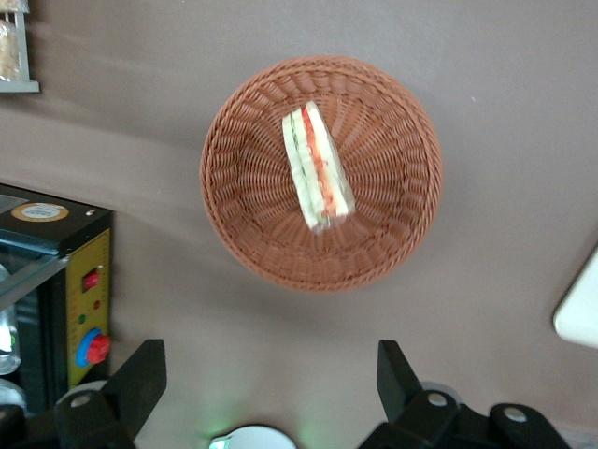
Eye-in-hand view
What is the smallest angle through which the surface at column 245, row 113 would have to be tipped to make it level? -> around 60°
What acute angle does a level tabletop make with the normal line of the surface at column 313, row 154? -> around 49°
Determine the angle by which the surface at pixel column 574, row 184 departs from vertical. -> around 90°
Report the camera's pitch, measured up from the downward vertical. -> around 21°
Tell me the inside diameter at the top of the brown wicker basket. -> around 10.8 inches
